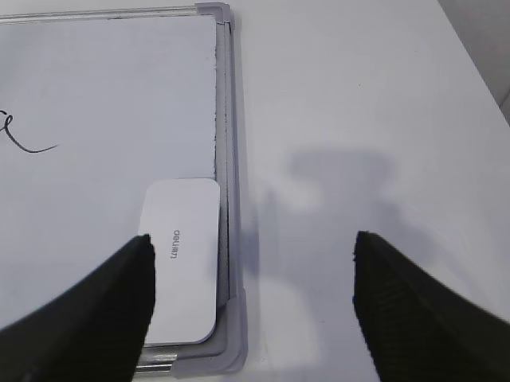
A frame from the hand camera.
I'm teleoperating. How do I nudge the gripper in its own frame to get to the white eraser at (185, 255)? Left 47 millimetres, down 95 millimetres, forward 134 millimetres
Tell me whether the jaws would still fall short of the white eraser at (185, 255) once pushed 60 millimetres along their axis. Yes
